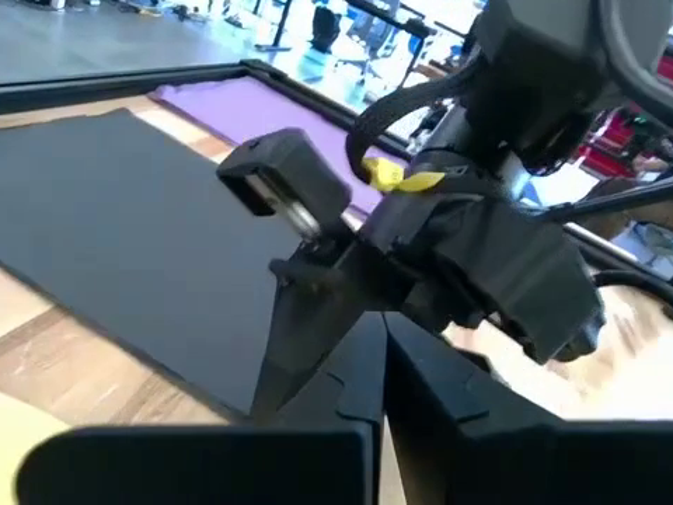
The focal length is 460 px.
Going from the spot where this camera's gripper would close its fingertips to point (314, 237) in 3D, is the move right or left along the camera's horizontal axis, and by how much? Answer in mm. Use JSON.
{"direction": "left", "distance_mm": 21}

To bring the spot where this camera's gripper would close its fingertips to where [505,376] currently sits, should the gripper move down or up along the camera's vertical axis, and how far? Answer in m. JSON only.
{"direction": "down", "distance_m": 0.076}

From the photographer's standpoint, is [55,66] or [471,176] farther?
[55,66]

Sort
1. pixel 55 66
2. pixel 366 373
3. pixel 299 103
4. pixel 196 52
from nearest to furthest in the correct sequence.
1. pixel 366 373
2. pixel 299 103
3. pixel 55 66
4. pixel 196 52

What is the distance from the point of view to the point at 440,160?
0.21 m

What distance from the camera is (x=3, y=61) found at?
214.4 centimetres

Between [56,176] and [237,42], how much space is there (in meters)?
4.26

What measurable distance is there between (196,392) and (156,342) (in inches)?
1.45

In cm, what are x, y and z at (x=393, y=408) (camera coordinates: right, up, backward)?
(1.1, -3.1, -9.0)

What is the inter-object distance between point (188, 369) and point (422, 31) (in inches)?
152.69

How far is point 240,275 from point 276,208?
148mm

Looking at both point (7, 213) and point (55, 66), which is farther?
point (55, 66)

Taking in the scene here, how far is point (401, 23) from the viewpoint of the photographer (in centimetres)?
365.0

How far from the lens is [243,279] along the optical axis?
1.043ft

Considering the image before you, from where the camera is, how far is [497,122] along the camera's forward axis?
0.19m

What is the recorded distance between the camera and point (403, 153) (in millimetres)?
686

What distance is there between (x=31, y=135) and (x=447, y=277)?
13.70 inches

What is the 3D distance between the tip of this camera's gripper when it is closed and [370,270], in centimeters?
7.4

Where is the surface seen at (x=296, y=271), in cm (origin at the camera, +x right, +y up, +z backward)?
(-1.7, -0.8, -19.0)

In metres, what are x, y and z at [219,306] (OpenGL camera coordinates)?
(-0.074, -0.034, -0.288)

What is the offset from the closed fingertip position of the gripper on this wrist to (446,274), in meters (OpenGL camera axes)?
(0.032, 0.011, -0.074)

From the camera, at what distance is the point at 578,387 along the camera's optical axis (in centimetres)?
37.2

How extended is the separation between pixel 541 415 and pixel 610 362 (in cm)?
44.3

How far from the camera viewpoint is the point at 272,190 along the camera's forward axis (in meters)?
0.17

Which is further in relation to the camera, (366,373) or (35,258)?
(35,258)

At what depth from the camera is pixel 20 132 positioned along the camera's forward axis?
1.165ft

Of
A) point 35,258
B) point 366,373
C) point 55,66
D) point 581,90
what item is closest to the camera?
point 366,373
